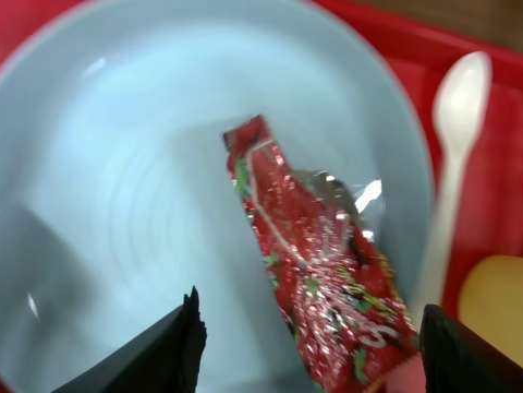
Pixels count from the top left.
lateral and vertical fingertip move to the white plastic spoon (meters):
right by 0.079, up by 0.034
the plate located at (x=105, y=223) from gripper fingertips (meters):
0.091
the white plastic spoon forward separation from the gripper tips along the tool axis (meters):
0.119
